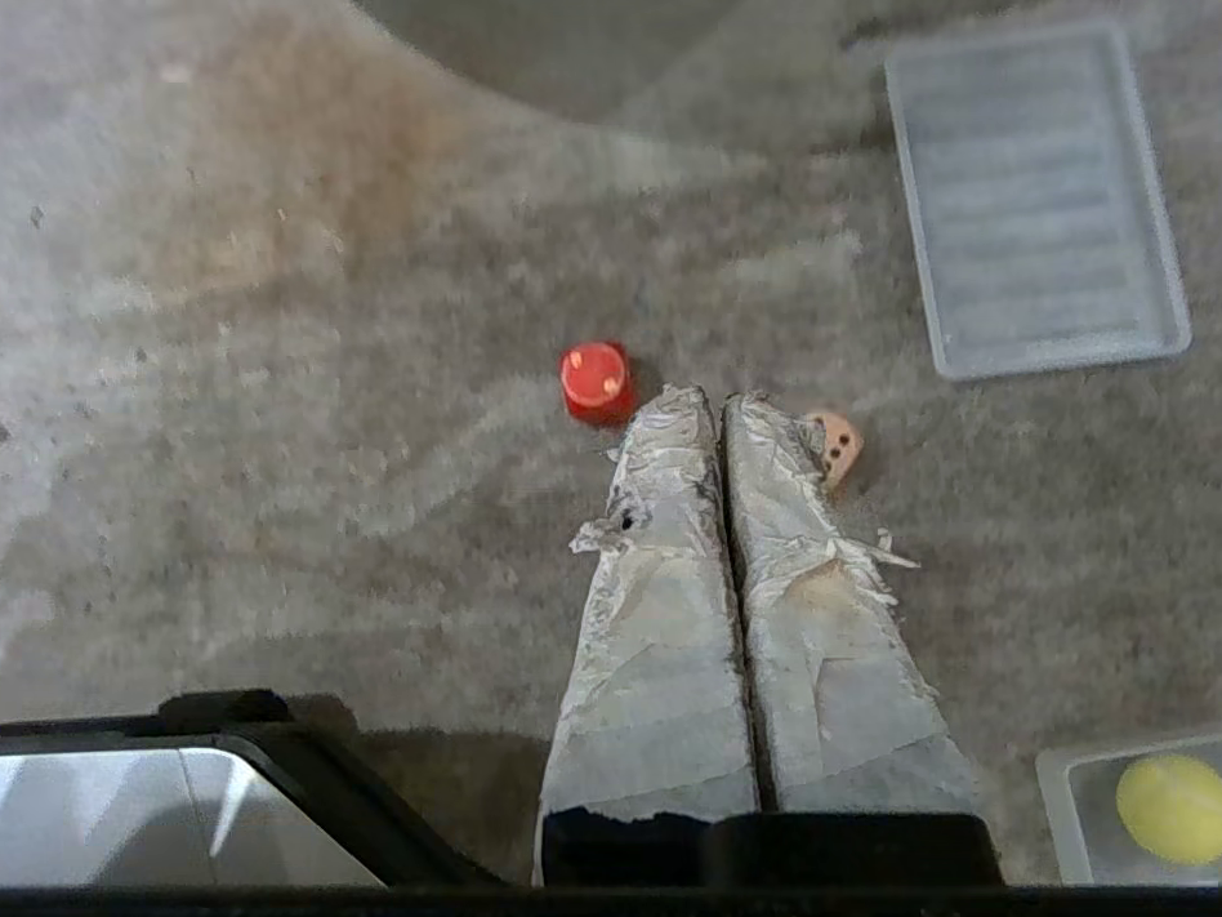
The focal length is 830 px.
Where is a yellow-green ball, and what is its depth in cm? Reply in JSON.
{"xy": [1180, 809], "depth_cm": 51.4}
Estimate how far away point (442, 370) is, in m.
0.666
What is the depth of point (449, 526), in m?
0.646
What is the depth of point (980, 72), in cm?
66.3
